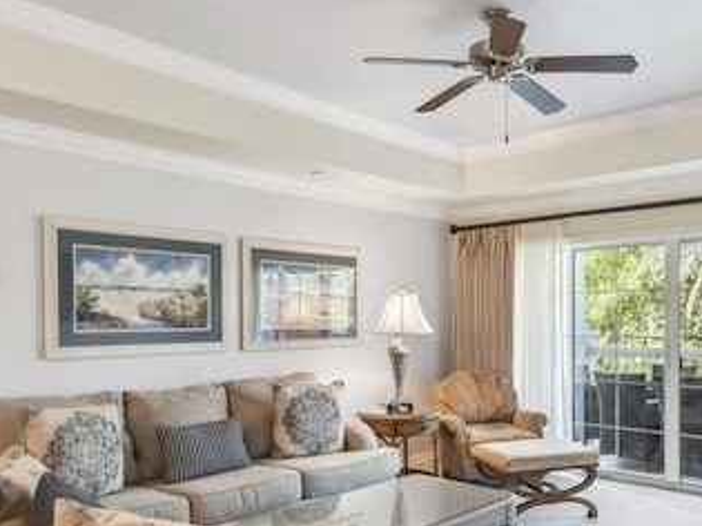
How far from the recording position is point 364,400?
535 cm

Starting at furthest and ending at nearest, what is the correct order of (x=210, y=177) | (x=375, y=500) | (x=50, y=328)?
(x=210, y=177)
(x=50, y=328)
(x=375, y=500)

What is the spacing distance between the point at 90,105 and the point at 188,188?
3.56ft

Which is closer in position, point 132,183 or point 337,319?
point 132,183

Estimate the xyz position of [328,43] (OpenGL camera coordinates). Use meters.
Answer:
(-0.08, 1.07, -3.48)

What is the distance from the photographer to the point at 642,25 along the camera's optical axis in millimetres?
3076

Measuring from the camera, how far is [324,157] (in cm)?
442

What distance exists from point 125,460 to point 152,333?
0.83 m

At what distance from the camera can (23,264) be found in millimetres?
3876

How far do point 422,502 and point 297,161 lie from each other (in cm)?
228

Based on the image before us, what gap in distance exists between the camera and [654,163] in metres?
4.25

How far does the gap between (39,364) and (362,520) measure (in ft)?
6.65

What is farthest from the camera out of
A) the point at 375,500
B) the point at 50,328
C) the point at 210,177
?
the point at 210,177

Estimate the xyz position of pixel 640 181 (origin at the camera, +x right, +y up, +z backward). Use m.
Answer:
(2.13, 0.60, -4.72)

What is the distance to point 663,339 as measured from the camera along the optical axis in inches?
189

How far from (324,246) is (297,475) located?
1.93m

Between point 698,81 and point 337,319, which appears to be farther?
point 337,319

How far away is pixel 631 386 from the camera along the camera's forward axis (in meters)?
5.00

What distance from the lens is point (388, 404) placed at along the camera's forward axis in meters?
4.99

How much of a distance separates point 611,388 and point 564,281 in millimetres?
960

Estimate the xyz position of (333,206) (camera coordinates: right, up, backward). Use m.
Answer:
(-0.10, 0.42, -5.31)

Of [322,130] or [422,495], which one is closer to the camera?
[422,495]

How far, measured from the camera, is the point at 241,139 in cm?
404
